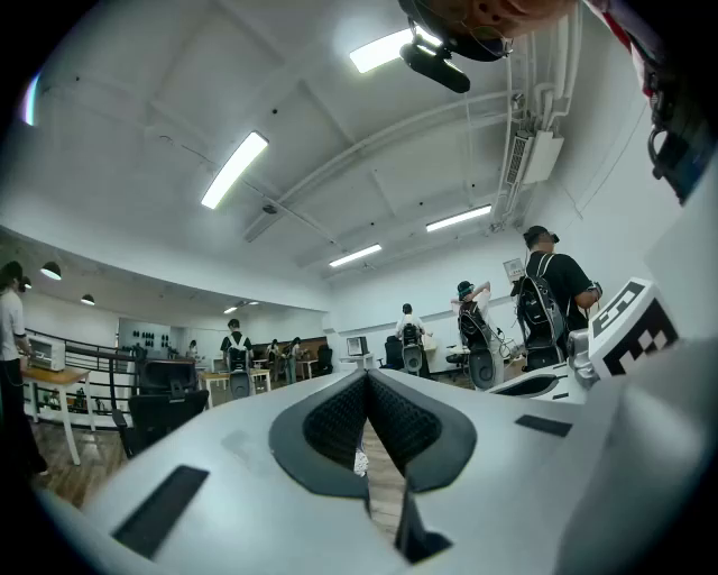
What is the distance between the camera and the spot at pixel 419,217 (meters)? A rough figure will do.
2.9 meters.
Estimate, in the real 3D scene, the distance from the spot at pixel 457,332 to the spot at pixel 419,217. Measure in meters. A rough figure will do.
2.6 meters.
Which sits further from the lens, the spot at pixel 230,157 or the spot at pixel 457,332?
The spot at pixel 457,332.
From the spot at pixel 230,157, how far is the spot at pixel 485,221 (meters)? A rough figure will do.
4.3 meters.
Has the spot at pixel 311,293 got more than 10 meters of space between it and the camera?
No.
